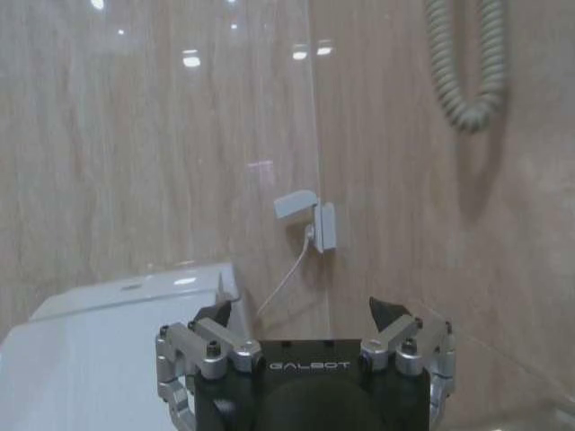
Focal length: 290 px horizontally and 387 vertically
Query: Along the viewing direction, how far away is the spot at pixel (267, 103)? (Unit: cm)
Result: Approximately 85.1 cm.
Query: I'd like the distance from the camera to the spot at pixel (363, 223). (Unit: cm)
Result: It's about 57.4 cm away.
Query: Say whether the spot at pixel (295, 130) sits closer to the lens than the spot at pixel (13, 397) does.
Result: No.
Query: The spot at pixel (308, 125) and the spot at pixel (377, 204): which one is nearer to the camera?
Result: The spot at pixel (377, 204) is closer.
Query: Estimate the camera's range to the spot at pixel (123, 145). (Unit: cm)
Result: It's about 82.2 cm away.
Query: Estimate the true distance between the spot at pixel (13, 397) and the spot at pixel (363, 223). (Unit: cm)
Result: Somewhere around 62.4 cm.
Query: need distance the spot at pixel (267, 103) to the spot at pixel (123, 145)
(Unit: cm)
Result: Around 42.2 cm.
